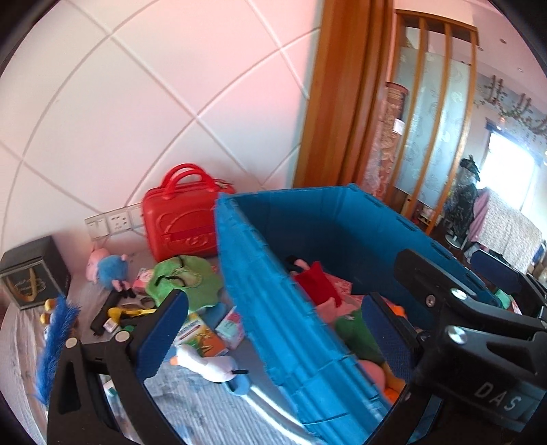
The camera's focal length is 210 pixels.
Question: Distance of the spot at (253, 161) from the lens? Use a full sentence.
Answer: Relative to the camera, the spot at (253, 161) sits at a depth of 809 mm.

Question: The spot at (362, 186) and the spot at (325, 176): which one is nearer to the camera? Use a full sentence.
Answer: Weighing the spot at (362, 186) against the spot at (325, 176) for camera distance, the nearer is the spot at (325, 176).

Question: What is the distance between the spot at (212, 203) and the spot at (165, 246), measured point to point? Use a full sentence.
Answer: The estimated distance from the spot at (165, 246) to the spot at (212, 203) is 192 mm.

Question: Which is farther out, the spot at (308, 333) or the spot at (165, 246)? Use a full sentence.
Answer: Between the spot at (308, 333) and the spot at (165, 246), the one lying at greater depth is the spot at (165, 246).

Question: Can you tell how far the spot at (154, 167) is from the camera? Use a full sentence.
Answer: The spot at (154, 167) has a depth from the camera of 571 mm.

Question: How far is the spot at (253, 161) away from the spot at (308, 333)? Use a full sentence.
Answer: The distance of the spot at (253, 161) from the spot at (308, 333) is about 729 mm.

